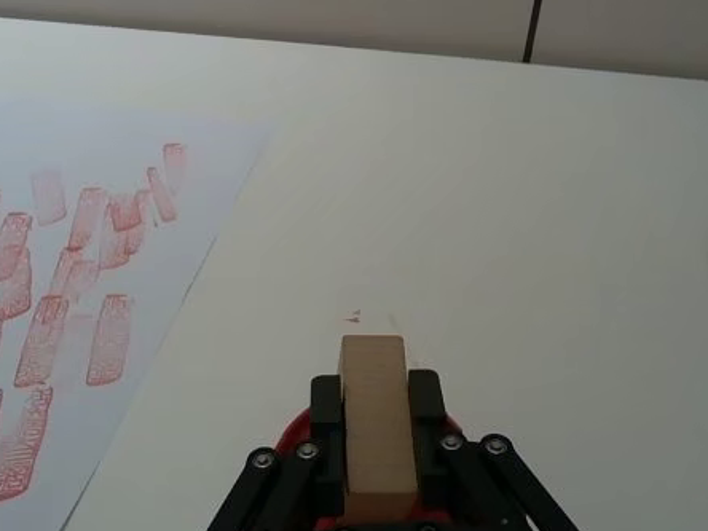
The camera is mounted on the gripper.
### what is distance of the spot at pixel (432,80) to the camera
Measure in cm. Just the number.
34.8

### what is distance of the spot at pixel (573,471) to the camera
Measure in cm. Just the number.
20.4

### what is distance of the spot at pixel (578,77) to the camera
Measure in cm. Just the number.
34.8

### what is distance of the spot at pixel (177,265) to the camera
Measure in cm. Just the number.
26.1

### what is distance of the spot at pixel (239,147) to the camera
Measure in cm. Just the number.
31.1

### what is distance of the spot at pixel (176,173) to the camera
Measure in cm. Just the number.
29.9

